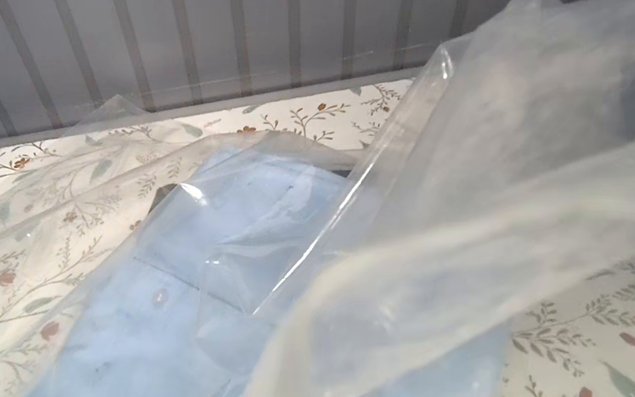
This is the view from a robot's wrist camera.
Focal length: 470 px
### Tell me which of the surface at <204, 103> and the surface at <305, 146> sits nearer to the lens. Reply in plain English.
Pretty sure it's the surface at <305, 146>.

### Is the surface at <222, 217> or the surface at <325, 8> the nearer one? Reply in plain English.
The surface at <222, 217>, it seems.

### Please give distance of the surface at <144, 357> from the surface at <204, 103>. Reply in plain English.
Approximately 12.9 in.

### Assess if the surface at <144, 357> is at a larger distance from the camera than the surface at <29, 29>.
Nope.

